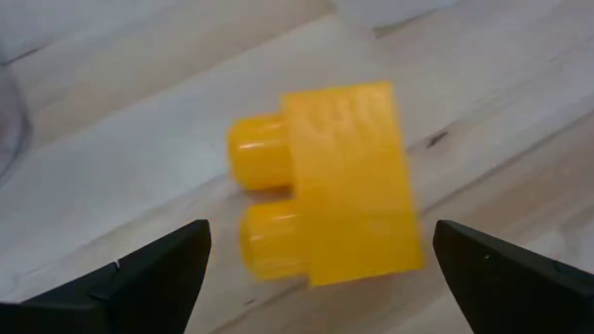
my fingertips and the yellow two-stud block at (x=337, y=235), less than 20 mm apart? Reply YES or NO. YES
